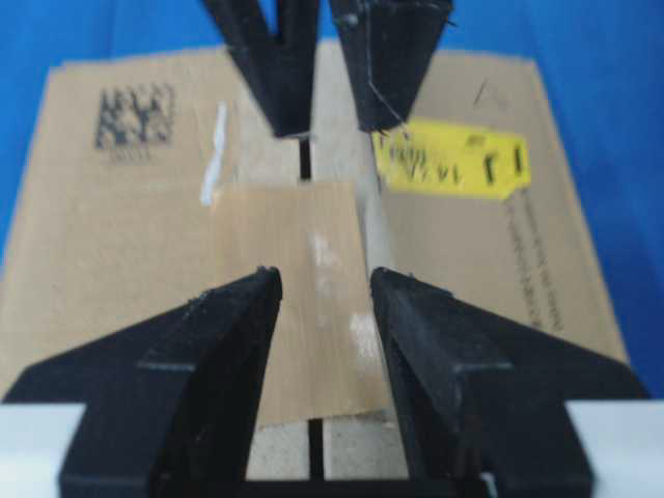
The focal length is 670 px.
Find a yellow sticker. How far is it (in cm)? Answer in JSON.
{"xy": [427, 156], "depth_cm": 25.6}
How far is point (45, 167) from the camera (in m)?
0.25
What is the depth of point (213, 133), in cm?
24.8
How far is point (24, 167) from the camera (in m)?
0.39
